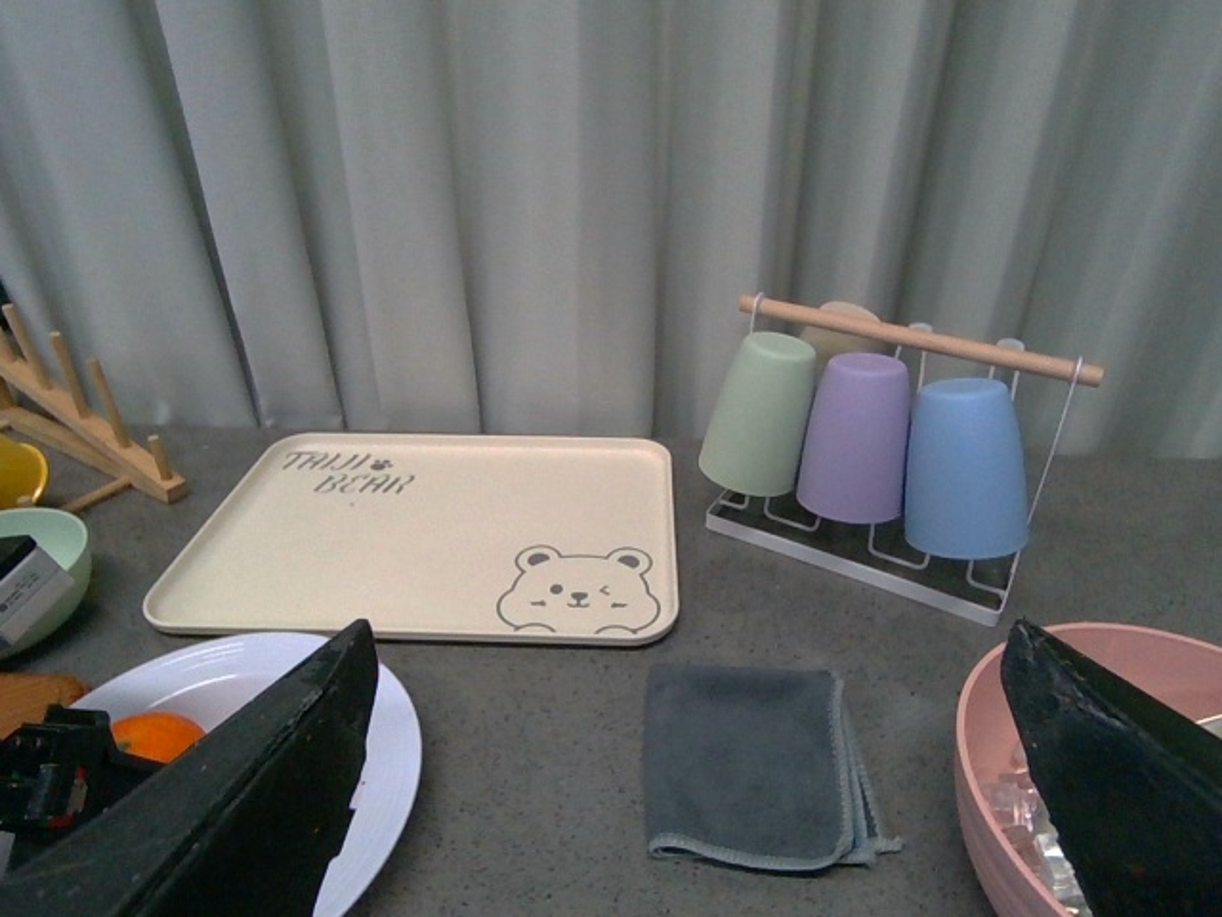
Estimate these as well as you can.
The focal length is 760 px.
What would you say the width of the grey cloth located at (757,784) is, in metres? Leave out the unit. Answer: 0.123
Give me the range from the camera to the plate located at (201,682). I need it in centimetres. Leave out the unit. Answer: 45.1
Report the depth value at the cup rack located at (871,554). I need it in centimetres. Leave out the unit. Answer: 59.9
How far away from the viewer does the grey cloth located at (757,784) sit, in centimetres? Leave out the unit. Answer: 41.6
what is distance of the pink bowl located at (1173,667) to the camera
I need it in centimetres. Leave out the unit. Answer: 38.9
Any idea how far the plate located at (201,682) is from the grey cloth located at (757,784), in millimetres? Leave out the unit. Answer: 330
